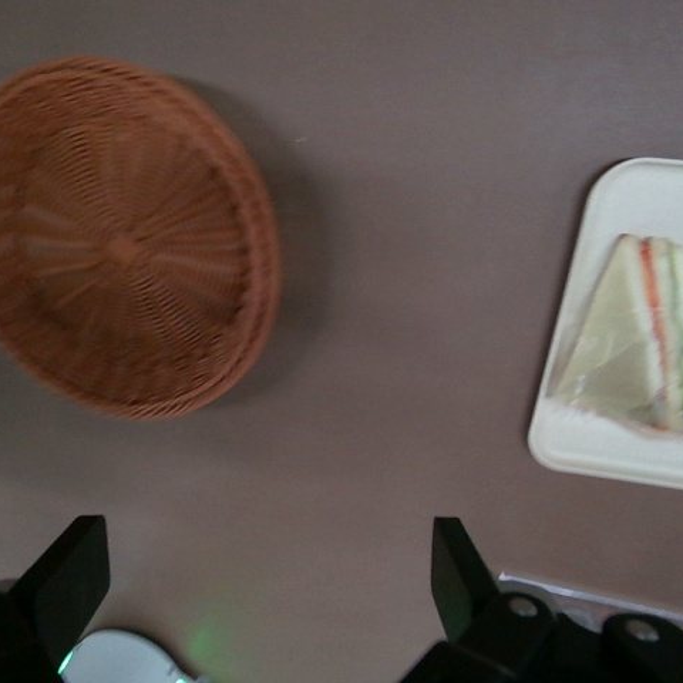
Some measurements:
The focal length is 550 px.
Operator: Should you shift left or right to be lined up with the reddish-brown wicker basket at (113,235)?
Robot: For the reddish-brown wicker basket at (113,235), it's left.
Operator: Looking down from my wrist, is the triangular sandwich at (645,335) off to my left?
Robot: no
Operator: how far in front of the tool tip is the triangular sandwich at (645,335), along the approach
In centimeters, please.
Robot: About 27.8 cm along the axis.
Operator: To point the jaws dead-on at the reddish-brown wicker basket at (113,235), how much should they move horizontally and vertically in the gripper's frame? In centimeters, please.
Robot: It's 16.3 cm to the left and 9.7 cm up.
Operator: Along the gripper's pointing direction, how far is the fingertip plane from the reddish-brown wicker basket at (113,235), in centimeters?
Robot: About 33.9 cm along the axis.
